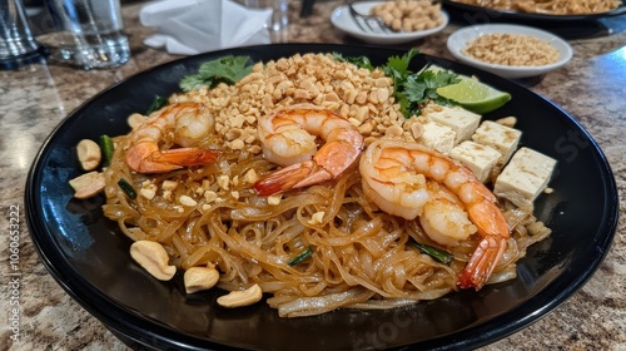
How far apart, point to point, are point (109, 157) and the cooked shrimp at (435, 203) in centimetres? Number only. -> 17
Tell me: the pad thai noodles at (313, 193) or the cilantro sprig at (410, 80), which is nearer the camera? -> pad thai noodles
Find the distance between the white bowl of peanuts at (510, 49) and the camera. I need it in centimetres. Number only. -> 50
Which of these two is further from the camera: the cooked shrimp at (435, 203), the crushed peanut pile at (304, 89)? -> crushed peanut pile
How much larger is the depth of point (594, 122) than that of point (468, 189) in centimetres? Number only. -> 13
